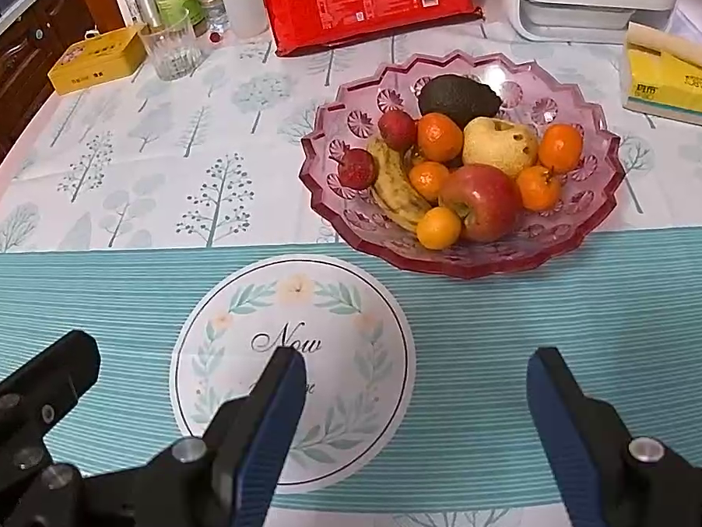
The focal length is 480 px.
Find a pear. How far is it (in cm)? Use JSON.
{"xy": [498, 143], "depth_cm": 40.3}
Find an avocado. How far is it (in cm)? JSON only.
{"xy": [459, 97], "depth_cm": 43.1}
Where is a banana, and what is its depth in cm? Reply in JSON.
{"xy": [394, 192], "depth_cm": 39.5}
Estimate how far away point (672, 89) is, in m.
0.476
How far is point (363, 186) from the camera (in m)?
0.395
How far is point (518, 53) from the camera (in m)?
0.594
